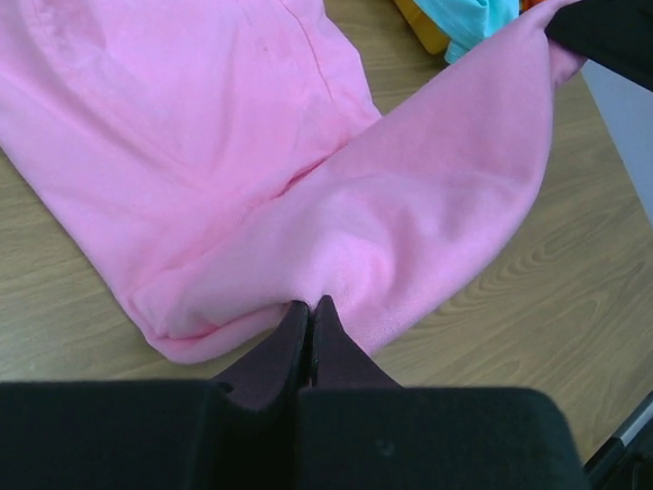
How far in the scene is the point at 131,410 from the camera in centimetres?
3.3

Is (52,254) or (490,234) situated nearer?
(490,234)

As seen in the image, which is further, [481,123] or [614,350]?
[614,350]

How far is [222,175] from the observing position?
11.96 inches

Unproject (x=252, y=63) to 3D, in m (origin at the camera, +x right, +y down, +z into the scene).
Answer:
(-0.057, -0.140, 0.341)

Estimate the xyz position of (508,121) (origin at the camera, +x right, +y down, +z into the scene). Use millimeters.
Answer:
(81, -55, 194)

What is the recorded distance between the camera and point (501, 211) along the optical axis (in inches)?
7.05

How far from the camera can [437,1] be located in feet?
1.26

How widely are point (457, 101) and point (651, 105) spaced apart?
53.5 centimetres

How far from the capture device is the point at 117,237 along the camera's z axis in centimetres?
26.0

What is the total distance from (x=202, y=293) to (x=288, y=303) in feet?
0.21

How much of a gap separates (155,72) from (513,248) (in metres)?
0.35

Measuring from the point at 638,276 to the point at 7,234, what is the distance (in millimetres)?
630

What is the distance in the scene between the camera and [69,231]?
0.816 ft

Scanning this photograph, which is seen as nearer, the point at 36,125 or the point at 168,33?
the point at 36,125

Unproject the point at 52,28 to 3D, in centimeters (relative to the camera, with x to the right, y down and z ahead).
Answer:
(-15.3, -12.1, 24.7)

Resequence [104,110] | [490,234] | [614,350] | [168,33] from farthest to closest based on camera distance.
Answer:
[614,350] → [168,33] → [104,110] → [490,234]

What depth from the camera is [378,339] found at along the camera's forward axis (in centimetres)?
15.5

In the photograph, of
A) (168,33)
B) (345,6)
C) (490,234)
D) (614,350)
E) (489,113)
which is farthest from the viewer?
(614,350)

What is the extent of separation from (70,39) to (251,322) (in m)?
0.21

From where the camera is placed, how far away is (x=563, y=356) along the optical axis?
1.387 ft

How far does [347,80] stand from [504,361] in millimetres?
281

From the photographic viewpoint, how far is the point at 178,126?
29.8 cm
